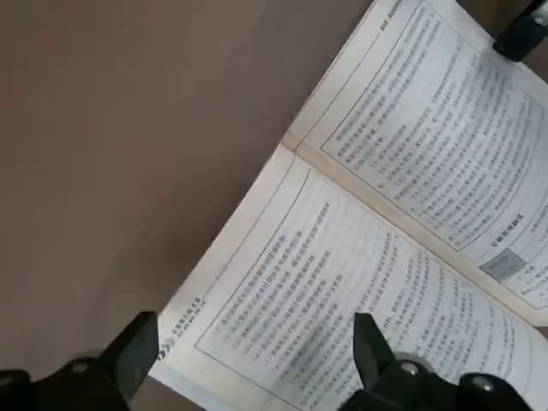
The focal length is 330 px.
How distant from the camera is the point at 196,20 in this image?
0.211 meters

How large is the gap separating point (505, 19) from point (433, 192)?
0.530 ft

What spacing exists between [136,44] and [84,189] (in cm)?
9.5

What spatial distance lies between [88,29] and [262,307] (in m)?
0.193

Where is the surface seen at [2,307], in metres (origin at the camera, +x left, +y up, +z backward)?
(0.154, -0.055, -0.185)

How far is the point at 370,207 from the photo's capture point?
0.216 metres

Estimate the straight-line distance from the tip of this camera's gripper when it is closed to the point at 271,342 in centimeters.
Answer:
3.3

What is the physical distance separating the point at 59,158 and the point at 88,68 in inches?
2.23

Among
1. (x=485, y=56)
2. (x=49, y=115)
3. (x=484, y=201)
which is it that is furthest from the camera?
(x=485, y=56)

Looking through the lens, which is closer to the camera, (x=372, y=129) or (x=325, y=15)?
(x=372, y=129)

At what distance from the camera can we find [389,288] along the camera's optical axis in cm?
19.2

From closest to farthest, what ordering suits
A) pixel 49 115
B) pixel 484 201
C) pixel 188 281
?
pixel 188 281
pixel 49 115
pixel 484 201

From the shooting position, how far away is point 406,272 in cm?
19.9

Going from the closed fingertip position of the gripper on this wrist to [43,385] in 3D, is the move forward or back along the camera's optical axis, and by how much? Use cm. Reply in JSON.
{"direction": "back", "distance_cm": 5.9}

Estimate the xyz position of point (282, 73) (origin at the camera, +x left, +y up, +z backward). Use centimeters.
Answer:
(-0.5, 9.1, -22.1)

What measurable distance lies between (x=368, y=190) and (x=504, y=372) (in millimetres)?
144

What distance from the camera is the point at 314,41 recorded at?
22.6cm

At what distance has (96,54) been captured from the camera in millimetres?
198

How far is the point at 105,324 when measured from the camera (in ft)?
0.641

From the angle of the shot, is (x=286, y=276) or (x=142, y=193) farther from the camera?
(x=142, y=193)

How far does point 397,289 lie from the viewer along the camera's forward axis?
194 millimetres

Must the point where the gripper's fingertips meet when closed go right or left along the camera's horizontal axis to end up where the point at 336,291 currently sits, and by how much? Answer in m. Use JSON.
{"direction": "right", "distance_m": 0.042}

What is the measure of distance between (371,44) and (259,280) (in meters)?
0.156

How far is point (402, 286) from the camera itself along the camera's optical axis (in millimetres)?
195

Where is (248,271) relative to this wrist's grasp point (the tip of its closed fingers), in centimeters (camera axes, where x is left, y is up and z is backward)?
(0.6, 1.8, -1.9)

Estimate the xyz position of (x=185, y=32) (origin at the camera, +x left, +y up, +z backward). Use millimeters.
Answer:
(57, 113, -209)

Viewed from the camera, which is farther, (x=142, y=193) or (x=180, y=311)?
(x=142, y=193)
